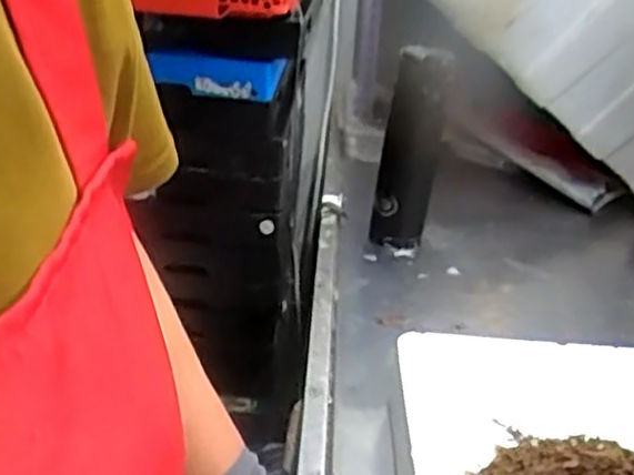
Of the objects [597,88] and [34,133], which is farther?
[597,88]

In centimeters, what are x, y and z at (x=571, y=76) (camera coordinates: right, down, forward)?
(34.9, -22.2, 102.8)

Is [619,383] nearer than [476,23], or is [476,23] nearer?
[619,383]

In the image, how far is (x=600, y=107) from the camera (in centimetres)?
101.4

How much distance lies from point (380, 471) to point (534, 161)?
2.758 ft

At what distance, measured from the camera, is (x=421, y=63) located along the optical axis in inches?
32.97

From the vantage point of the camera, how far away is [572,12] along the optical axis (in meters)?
1.011

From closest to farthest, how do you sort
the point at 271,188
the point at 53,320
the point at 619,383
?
the point at 53,320 → the point at 619,383 → the point at 271,188

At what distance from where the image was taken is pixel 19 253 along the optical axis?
197 millimetres

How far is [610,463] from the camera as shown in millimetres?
497

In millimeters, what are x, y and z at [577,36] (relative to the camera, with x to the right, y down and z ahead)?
(352, -272, 1012)

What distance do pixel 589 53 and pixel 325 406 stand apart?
659 mm

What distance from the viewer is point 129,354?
0.233 m

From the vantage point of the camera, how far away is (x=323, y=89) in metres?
1.164

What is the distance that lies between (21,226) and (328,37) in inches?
39.51

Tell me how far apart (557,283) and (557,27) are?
35.9 cm

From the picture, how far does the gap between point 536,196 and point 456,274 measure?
1.219 feet

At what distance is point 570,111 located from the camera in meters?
1.044

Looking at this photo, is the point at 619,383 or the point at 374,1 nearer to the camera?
the point at 619,383

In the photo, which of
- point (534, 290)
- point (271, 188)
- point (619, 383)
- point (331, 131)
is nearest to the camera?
point (619, 383)

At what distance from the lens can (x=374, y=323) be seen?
77.0 cm

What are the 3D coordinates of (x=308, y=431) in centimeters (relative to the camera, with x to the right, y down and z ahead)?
(-0.7, 14.5, 57.3)

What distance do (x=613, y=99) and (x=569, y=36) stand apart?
107mm
